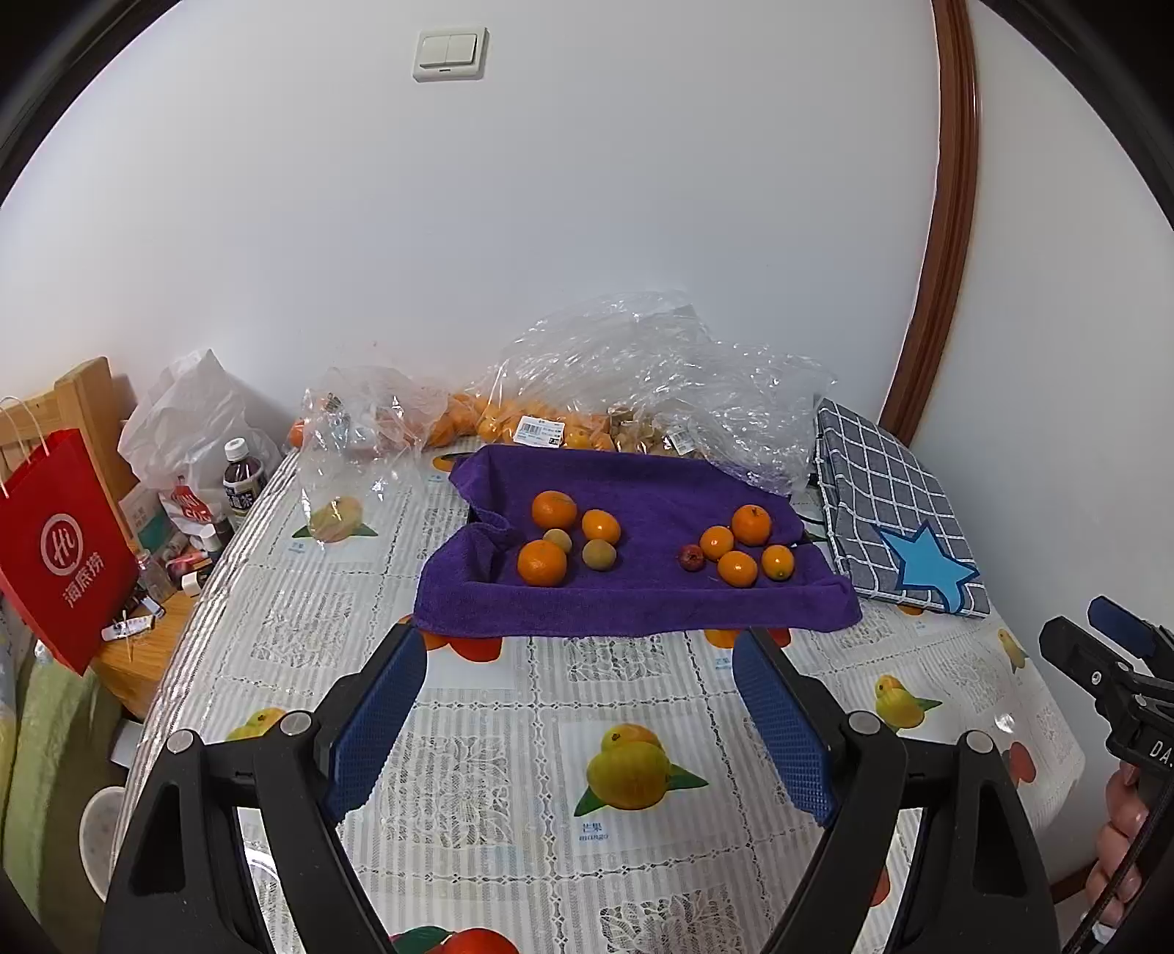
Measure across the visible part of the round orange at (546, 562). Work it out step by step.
Real size ≈ 4.0 cm
Edges: (517, 562), (566, 562)
Size in pixels = 566 − 517 = 49 px
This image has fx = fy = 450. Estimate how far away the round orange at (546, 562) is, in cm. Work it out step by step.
Depth = focal length × real size ÷ size in pixels = 450 × 4.0 ÷ 49 = 36.7 cm
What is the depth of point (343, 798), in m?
0.061
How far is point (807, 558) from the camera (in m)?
0.404
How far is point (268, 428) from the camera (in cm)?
60.2
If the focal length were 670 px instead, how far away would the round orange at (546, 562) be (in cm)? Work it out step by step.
Depth = focal length × real size ÷ size in pixels = 670 × 4.0 ÷ 49 = 54.7 cm
